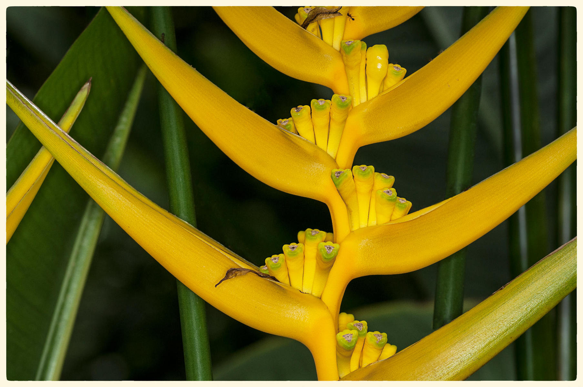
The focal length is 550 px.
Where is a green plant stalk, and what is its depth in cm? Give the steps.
Position in the image: (181, 210)
Edges: (160, 6), (198, 379)
Size in the image = sqrt((198 - 160)^2 + (379 - 6)^2) = 375 px
Actual size: about 15.2 cm
Depth = focal length * actual size / size in the image = 550 * 15.2 / 375 = 22.3 cm
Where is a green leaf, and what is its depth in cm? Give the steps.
Position in the image: (59, 190)
Edges: (9, 376), (105, 12)
Size in the image = sqrt((105 - 9)^2 + (376 - 12)^2) = 376 px
Actual size: about 15.8 cm
Depth = focal length * actual size / size in the image = 550 * 15.8 / 376 = 23.1 cm
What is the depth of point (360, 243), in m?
0.203
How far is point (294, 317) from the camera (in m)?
0.199
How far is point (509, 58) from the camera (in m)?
0.281
